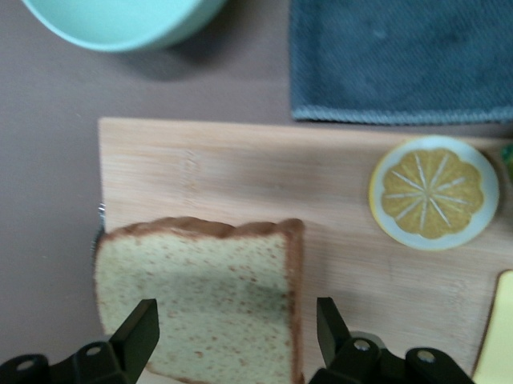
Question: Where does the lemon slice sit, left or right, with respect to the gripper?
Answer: Right

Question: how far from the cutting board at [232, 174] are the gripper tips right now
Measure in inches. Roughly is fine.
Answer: 3in

